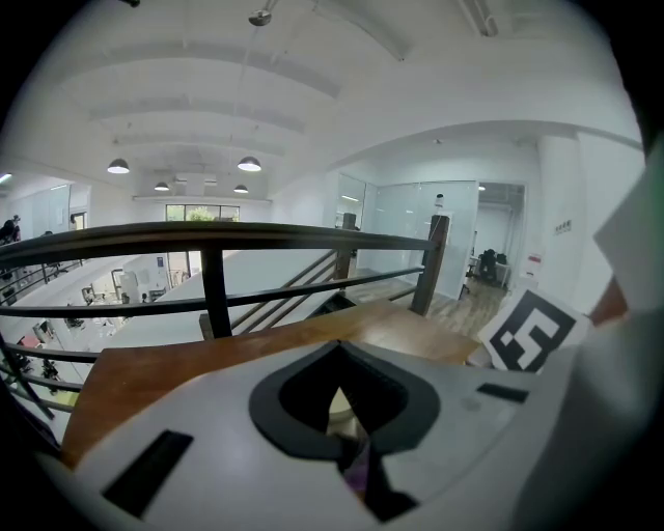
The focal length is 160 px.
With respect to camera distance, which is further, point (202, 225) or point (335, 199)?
point (335, 199)

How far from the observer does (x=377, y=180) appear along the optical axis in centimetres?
396.6

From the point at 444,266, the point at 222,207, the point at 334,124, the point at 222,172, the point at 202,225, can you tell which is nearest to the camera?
the point at 202,225

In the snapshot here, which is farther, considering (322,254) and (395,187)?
(395,187)

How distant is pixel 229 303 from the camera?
426 mm

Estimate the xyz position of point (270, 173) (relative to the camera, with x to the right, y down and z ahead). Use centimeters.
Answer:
(-226.8, -323.2, 487.7)

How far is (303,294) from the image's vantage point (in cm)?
59.1

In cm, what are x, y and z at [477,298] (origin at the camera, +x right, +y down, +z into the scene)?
(338.1, 79.0, 290.2)

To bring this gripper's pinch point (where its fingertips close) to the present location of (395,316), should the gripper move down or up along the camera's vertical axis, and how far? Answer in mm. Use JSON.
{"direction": "down", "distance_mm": 145}

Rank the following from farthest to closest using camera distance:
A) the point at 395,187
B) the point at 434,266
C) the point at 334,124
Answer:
1. the point at 395,187
2. the point at 334,124
3. the point at 434,266

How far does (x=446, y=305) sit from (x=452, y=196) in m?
2.230

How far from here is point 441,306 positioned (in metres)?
2.444

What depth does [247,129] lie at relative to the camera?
2784 mm

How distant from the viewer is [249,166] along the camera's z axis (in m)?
2.875

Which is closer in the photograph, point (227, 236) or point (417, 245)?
point (227, 236)

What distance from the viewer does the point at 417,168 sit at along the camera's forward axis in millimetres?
3038

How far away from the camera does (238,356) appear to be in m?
0.295

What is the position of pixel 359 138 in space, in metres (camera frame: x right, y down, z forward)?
(0.373, -1.886, 1.952)

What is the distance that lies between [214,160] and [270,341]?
589.6cm

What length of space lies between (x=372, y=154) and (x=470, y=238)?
8.022ft

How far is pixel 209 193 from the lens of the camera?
428.2 cm

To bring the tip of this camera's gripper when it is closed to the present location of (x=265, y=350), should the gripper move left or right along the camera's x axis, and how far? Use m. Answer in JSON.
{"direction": "left", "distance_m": 0.174}

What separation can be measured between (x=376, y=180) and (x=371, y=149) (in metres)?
2.251

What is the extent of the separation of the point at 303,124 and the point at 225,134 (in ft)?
6.542

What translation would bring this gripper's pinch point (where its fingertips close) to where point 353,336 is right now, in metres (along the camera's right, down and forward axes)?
(0.046, 0.153, 0.315)

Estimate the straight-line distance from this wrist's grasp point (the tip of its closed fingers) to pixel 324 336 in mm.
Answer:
341

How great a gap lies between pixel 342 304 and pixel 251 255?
4.743 ft
